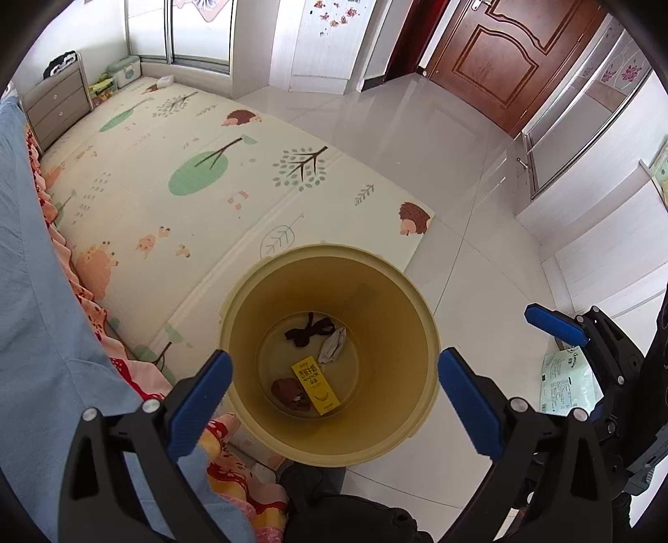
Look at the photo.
* **yellow carton in view:** Y.
